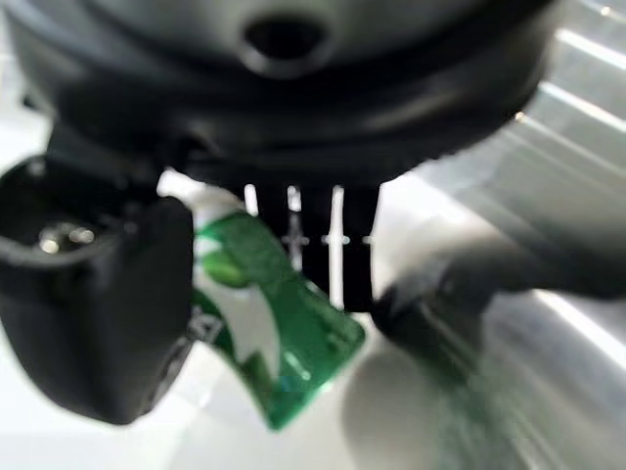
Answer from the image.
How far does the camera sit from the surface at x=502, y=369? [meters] ~0.098 m
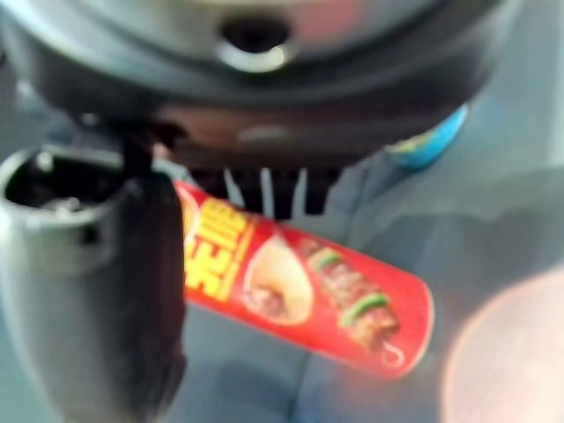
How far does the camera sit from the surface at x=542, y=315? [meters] ~0.080 m
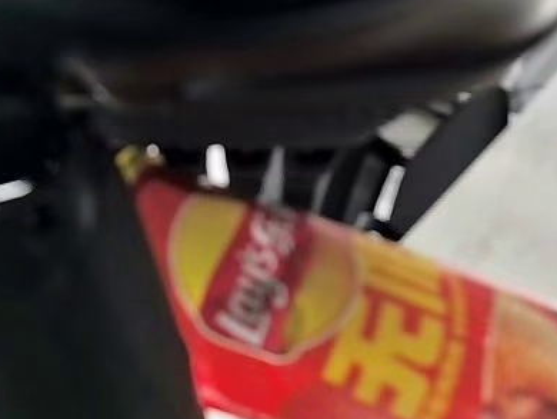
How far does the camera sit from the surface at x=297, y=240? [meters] ~0.093 m
